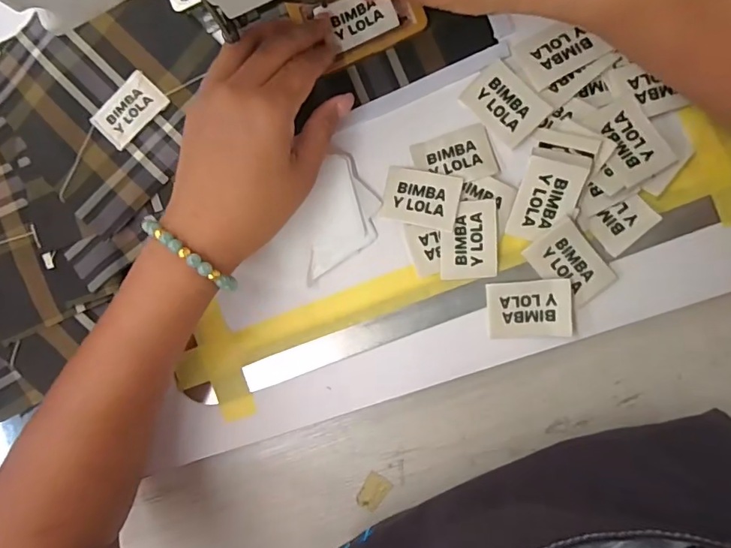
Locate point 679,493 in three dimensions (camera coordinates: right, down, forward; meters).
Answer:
(0.133, 0.093, 0.201)

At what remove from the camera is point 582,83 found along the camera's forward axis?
0.288m

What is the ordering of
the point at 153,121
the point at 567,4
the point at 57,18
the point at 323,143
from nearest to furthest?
the point at 57,18 < the point at 567,4 < the point at 323,143 < the point at 153,121

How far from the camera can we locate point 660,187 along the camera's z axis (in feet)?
0.916

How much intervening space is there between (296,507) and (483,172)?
26.3 centimetres

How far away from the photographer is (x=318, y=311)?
1.010ft

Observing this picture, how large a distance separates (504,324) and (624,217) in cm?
9.6

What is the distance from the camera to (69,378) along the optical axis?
258 millimetres

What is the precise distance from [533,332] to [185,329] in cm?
20.7

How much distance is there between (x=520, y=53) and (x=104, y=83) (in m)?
0.285

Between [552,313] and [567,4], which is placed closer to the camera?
[567,4]

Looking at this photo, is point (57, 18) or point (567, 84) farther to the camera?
point (567, 84)

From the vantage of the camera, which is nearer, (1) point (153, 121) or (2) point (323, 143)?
(2) point (323, 143)

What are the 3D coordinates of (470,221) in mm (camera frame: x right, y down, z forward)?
(65, -33, 296)

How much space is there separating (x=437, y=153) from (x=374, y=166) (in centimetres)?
4.1

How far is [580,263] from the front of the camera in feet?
0.946

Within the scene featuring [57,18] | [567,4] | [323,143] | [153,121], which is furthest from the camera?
[153,121]

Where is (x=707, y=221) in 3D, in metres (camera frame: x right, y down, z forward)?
(0.203, -0.031, 0.282)

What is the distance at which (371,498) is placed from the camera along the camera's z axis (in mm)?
328

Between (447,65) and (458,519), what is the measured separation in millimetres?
263

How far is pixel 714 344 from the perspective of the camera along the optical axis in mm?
299

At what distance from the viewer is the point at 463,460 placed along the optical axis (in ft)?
1.050

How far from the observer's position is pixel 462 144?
301mm
